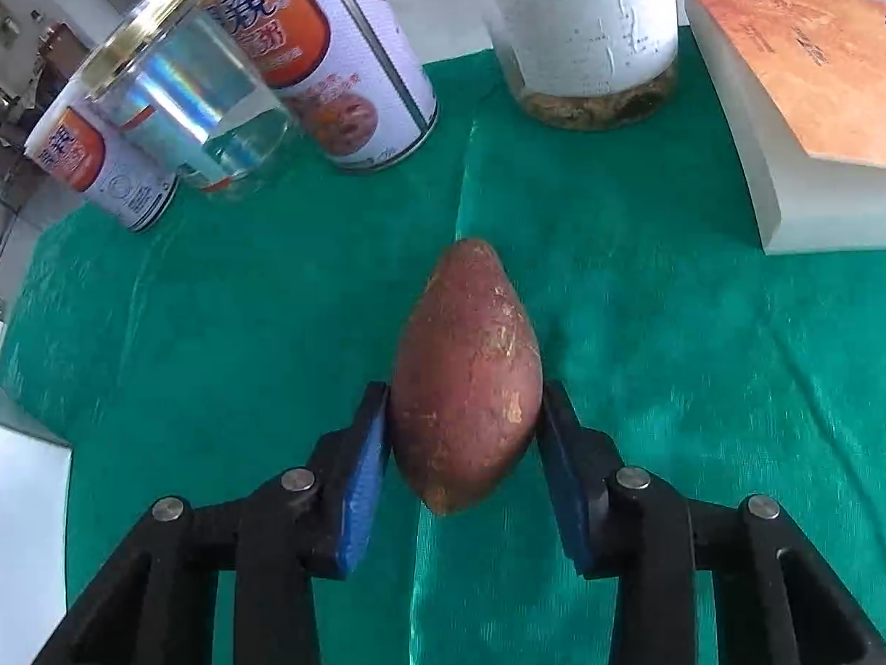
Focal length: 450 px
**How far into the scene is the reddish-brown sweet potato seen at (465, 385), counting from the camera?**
Approx. 0.104 m.

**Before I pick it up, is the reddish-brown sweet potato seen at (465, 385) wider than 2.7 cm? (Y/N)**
Y.

